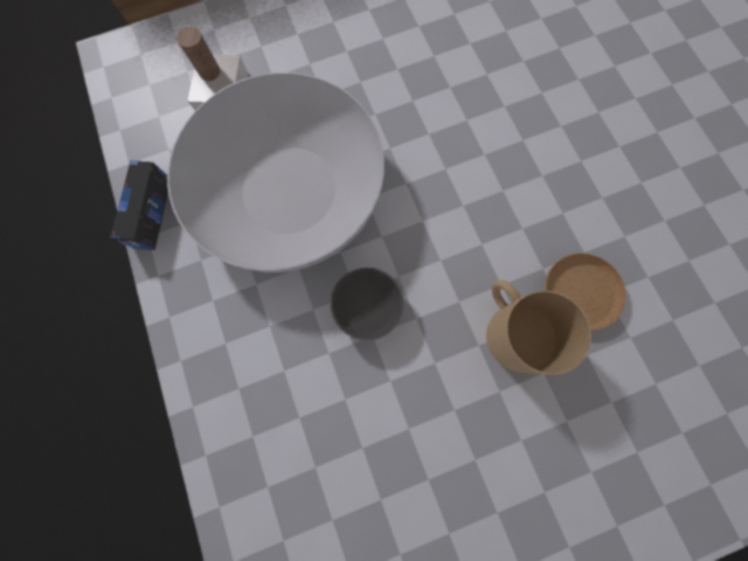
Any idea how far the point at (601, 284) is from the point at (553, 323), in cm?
8.4

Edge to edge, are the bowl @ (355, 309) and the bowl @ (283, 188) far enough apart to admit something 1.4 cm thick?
Yes.

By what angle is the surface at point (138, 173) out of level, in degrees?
0

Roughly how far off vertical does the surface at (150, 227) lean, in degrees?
0

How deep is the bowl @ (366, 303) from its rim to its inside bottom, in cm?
2.5

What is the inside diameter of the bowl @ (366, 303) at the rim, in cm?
8.1

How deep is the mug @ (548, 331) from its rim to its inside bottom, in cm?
7.5

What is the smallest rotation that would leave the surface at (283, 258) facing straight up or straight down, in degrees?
35

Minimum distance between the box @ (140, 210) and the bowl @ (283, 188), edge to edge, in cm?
3.8

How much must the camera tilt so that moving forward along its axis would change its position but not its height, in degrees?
77

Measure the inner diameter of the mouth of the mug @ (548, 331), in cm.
8.1

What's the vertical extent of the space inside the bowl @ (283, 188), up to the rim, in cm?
6.4

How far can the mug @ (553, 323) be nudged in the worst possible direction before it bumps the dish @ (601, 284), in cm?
0.6

